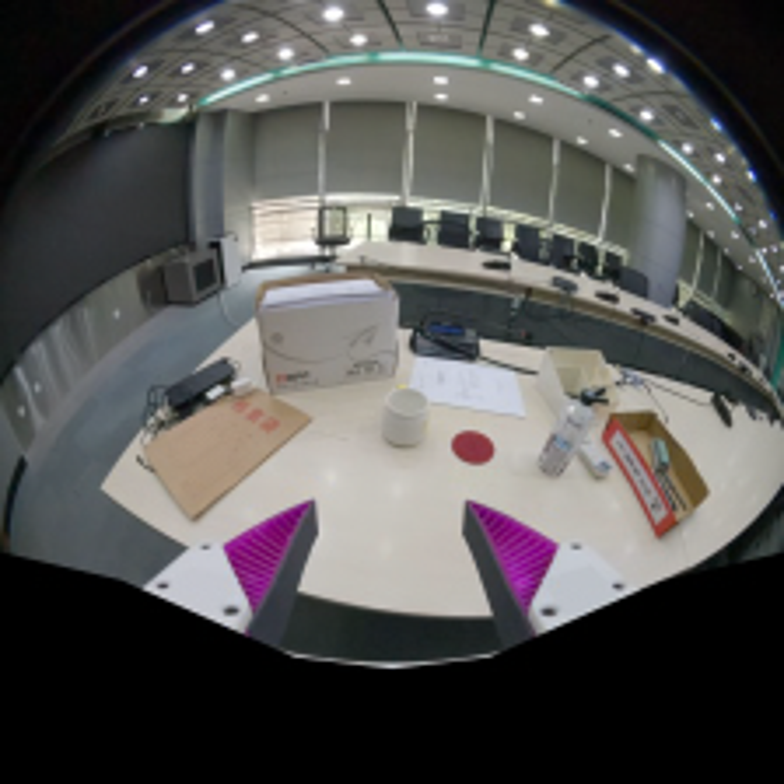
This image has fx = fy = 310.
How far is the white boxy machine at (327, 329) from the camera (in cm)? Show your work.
Real size ≈ 31.4 cm
Edge pixels: (259, 338), (398, 321)
Apparent size = sqrt((398 - 259)^2 + (338 - 321)^2) = 140 px
Depth = focal length * real size / apparent size = 310 * 31.4 / 140 = 69.5 cm
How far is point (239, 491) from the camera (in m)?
0.476
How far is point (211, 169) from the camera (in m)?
2.842
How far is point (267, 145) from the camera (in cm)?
347.0
